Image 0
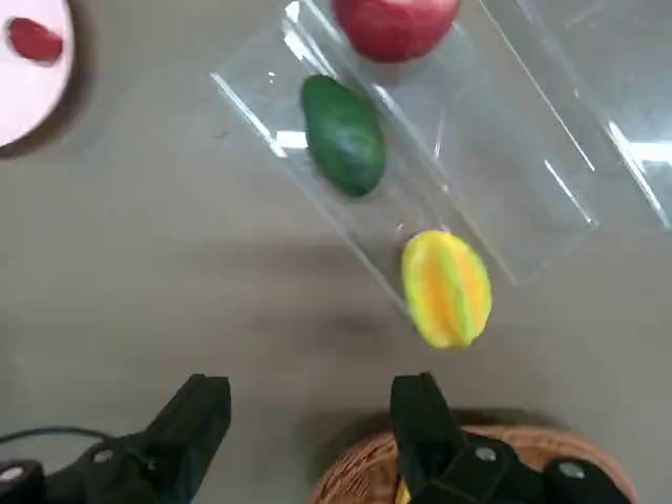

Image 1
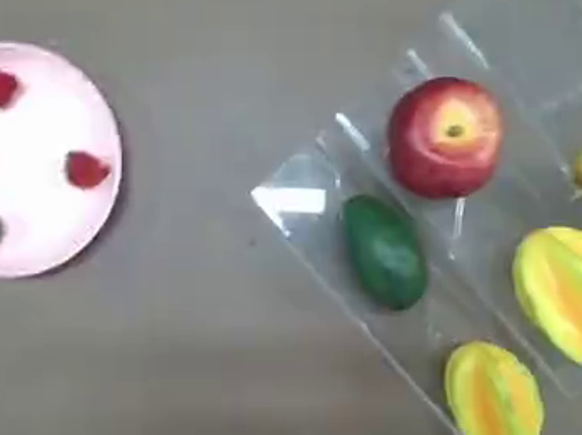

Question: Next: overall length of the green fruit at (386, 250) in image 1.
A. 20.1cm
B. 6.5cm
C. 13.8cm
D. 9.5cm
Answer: D

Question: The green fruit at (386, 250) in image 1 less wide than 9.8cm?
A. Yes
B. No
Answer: A

